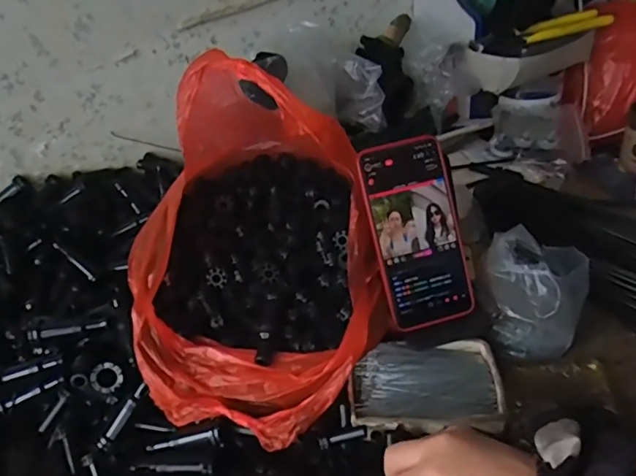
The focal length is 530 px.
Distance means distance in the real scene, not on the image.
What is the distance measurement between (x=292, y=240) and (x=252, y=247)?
0.04 metres

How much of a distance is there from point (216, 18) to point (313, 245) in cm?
36.0

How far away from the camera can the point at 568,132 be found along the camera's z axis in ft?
2.55

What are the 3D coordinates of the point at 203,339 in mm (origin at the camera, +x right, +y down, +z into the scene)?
(-99, 87, 456)

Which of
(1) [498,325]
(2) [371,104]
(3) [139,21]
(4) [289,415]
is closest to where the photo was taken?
(4) [289,415]

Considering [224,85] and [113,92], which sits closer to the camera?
[224,85]

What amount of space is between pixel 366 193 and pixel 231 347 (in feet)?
0.57

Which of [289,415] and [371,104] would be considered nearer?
[289,415]

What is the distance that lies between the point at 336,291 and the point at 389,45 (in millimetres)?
448

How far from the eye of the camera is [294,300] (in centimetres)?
46.8

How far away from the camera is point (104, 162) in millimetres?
685

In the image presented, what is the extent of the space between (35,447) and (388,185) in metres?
0.37

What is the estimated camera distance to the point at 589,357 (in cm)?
49.4

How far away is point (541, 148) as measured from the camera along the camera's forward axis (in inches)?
28.90

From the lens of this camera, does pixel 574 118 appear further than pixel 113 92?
Yes

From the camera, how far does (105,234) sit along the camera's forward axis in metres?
0.62

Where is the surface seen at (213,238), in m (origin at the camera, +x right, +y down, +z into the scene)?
(-0.100, 0.000, 0.506)

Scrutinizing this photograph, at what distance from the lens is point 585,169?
76.4 cm

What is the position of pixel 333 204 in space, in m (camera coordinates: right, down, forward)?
(0.016, -0.033, 0.527)

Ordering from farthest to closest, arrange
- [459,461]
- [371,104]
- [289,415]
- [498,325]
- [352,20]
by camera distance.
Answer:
1. [352,20]
2. [371,104]
3. [498,325]
4. [289,415]
5. [459,461]

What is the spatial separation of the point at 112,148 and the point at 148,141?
0.05 m

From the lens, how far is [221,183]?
0.54 metres

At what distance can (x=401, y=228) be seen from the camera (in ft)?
1.52
